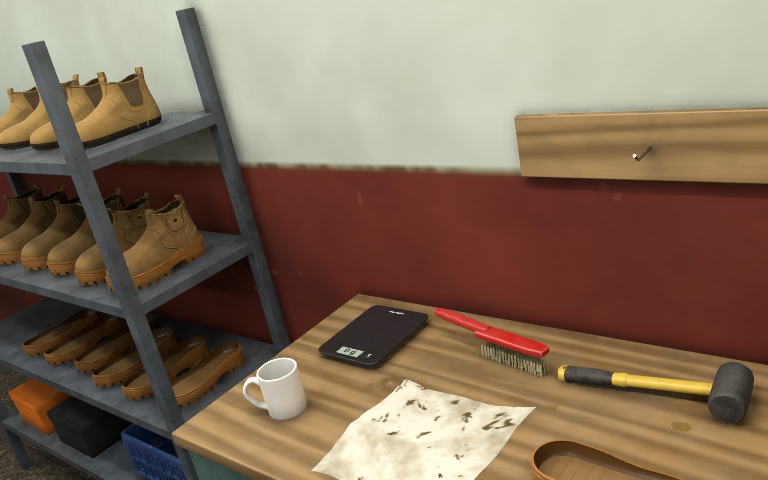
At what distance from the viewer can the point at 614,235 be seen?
4.250 ft

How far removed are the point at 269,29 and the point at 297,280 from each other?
689 mm

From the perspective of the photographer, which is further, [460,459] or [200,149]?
[200,149]

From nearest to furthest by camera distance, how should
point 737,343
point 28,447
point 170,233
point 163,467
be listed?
point 737,343, point 170,233, point 163,467, point 28,447

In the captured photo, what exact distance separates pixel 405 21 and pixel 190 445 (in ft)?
3.065

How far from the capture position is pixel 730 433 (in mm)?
1078

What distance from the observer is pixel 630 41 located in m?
1.134

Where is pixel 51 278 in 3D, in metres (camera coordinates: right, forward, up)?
(-0.952, 1.981, -0.110)

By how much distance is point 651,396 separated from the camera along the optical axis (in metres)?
1.196

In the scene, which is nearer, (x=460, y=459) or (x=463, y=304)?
(x=460, y=459)

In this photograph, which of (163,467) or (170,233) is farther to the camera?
(163,467)

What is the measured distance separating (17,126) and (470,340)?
134.8 cm

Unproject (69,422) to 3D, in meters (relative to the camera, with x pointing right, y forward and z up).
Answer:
(-1.093, 2.405, -0.634)

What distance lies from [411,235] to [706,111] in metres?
0.708

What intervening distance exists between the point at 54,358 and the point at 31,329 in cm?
42.7

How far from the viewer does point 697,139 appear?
3.665ft

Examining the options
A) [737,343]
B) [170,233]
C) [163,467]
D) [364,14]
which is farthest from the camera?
[163,467]

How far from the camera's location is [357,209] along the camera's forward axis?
168.0 centimetres

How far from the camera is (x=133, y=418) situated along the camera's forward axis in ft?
6.309

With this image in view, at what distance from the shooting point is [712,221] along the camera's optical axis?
46.24 inches

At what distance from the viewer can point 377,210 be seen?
1641 mm

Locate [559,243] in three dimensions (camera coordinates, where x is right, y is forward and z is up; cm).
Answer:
(34.9, 137.5, -0.7)

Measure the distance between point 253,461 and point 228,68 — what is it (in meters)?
0.986
